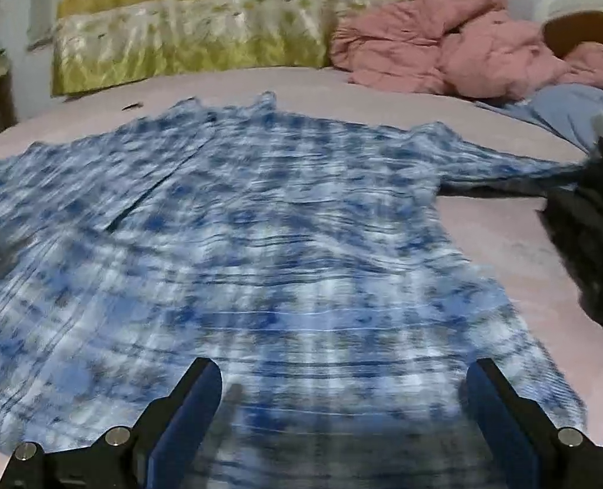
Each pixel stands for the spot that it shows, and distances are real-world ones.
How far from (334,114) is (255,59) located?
805 mm

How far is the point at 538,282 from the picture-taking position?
201mm

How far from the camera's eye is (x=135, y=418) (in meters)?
0.115

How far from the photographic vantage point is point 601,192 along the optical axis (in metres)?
0.213

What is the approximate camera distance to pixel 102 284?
0.184m

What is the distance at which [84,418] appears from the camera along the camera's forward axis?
0.360 feet

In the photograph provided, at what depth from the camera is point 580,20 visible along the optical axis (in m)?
0.779

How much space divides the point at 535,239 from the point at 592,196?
0.063m

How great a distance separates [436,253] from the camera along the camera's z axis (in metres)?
0.218

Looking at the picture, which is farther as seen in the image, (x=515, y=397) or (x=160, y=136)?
(x=160, y=136)

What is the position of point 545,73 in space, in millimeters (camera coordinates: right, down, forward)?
(581, -436, 669)

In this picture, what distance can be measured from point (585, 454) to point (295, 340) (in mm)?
126

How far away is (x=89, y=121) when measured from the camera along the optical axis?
71.3 centimetres

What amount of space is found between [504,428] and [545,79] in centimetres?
92.0

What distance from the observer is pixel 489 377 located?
91mm

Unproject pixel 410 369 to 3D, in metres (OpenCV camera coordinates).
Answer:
(0.044, 0.051, 0.137)

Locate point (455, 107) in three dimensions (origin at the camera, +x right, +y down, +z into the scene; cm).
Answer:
(33.3, -31.1, 71.4)

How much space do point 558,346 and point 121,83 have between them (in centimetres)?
152.0

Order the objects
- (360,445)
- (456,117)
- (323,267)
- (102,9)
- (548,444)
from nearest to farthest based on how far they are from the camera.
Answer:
(548,444), (360,445), (323,267), (456,117), (102,9)

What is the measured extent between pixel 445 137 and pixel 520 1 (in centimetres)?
124.4

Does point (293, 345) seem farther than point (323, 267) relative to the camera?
No

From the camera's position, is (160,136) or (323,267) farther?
(160,136)

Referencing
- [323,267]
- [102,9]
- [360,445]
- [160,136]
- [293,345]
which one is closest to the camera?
[360,445]
